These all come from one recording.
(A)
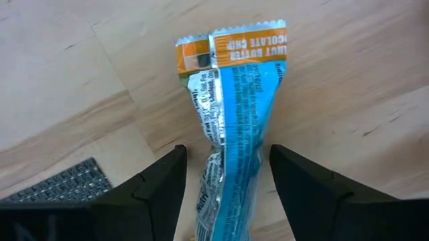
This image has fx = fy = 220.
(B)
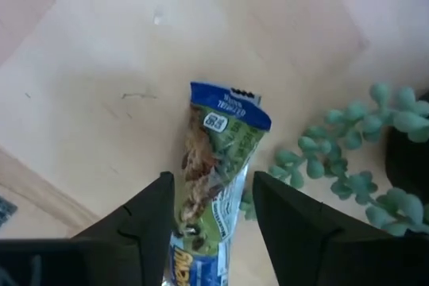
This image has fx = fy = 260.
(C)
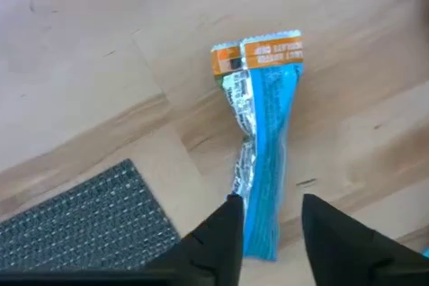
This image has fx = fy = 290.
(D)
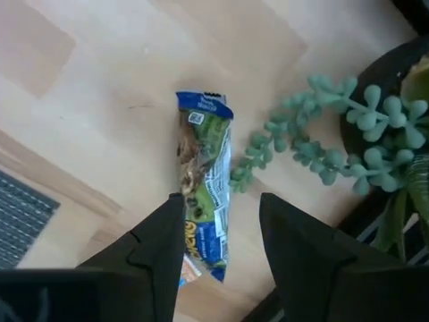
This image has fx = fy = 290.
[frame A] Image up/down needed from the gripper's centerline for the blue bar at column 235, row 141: Up.
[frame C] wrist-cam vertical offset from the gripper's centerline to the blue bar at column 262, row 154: 11 mm up.
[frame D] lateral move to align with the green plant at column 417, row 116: 91 mm right.
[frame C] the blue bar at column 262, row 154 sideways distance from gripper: 6 mm left.
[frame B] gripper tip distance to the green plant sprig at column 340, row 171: 71 mm.
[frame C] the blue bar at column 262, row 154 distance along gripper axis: 31 mm.
